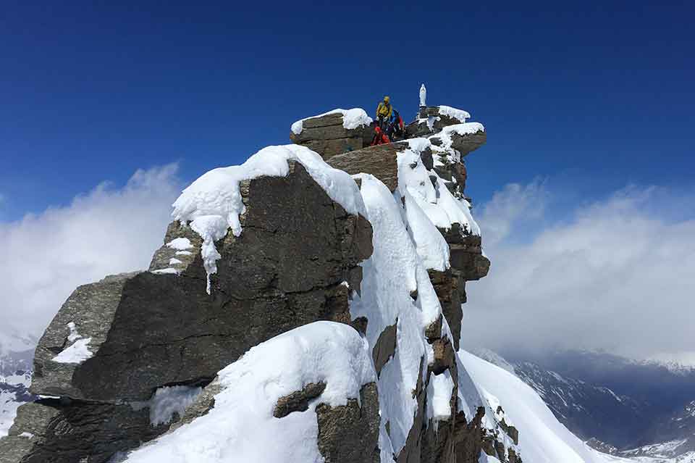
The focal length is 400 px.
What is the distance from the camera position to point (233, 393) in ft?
25.8

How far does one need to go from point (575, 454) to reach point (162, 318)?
56938 mm

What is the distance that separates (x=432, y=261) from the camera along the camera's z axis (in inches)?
851

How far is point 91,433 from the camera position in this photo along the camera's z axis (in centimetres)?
786

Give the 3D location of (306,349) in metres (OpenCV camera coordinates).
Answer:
(-0.86, 2.47, 8.47)

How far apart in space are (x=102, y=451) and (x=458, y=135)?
44871 millimetres

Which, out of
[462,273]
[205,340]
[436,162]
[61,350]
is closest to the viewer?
[61,350]

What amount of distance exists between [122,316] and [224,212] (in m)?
3.26

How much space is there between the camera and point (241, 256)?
33.8 ft

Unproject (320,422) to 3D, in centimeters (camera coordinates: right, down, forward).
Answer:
(-54, 377, 801)

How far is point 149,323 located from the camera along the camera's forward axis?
855cm

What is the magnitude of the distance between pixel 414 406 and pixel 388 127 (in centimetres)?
2513

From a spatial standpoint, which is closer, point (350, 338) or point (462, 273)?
point (350, 338)

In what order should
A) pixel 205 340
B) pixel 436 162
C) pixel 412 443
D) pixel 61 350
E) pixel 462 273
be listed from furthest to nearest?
1. pixel 436 162
2. pixel 462 273
3. pixel 412 443
4. pixel 205 340
5. pixel 61 350

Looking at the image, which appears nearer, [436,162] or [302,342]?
[302,342]

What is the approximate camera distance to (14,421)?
24.8 feet

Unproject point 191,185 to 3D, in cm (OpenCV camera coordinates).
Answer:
(-388, -114, 1006)

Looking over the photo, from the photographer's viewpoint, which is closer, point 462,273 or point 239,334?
point 239,334

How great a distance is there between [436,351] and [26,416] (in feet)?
45.7

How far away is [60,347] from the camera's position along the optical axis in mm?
7645

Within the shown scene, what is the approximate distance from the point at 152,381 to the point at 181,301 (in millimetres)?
1749

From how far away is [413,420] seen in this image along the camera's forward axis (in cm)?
1374

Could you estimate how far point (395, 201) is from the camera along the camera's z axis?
19.6 metres
